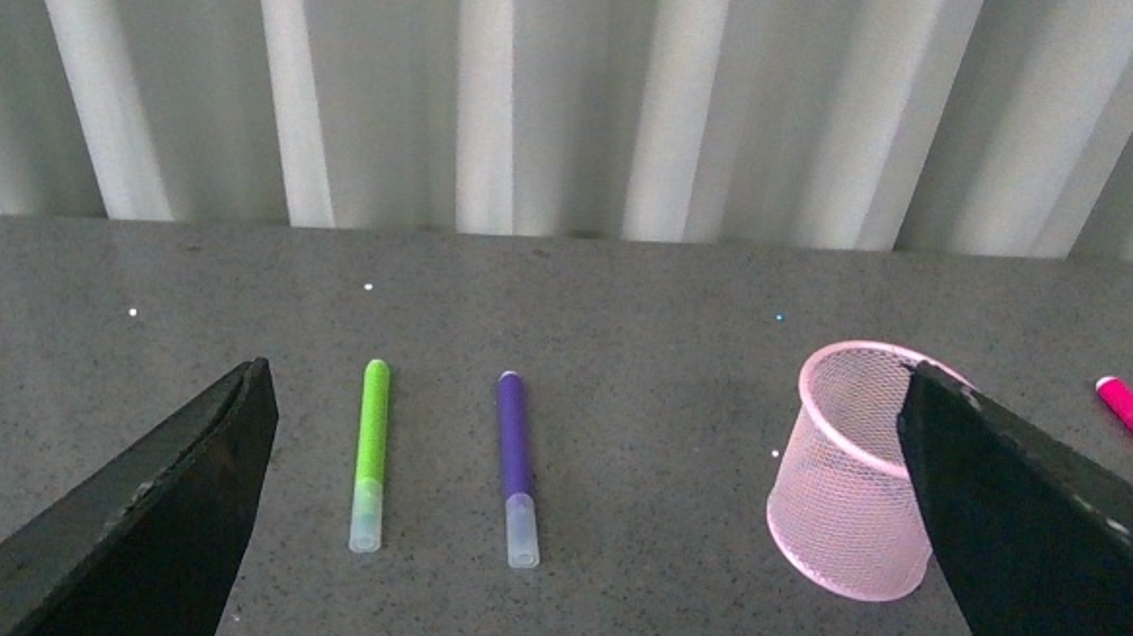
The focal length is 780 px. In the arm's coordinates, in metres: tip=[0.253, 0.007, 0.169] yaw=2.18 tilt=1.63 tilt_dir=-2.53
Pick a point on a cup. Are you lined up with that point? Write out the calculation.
Cup: at (845, 475)
Where the gripper would land if lowered vertically: below the image
Offset right in the image ≈ 0.146 m
Offset up in the image ≈ 0.179 m
Image right, in the arm's axes = (cos(yaw), sin(yaw)) = (cos(2.18), sin(2.18)) = (-0.572, 0.820)
Image up, in the arm's axes = (-sin(yaw), cos(yaw)) = (-0.820, -0.572)
Move = offset right × image right + offset up × image up = 0.146 × (-0.572, 0.820) + 0.179 × (-0.820, -0.572) = (-0.230, 0.017) m
Goal = tip + move = (0.253, 0.007) + (-0.230, 0.017) = (0.023, 0.024) m
Length of the move = √((-0.230)² + 0.017²) = 0.231 m
Lined up (within 0.02 m)? 0.231 ≥ 0.02, so no
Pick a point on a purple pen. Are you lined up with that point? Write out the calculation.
Purple pen: at (514, 467)
Where the gripper would land if lowered vertically: below the image
Offset right in the image ≈ 0.001 m
Offset up in the image ≈ 0.251 m
Image right, in the arm's axes = (cos(yaw), sin(yaw)) = (cos(2.18), sin(2.18)) = (-0.572, 0.820)
Image up, in the arm's axes = (-sin(yaw), cos(yaw)) = (-0.820, -0.572)
Move = offset right × image right + offset up × image up = 0.001 × (-0.572, 0.820) + 0.251 × (-0.820, -0.572) = (-0.206, -0.143) m
Goal = tip + move = (0.253, 0.007) + (-0.206, -0.143) = (0.047, -0.136) m
Length of the move = √((-0.206)² + (-0.143)²) = 0.251 m
Lined up (within 0.02 m)? 0.251 ≥ 0.02, so no
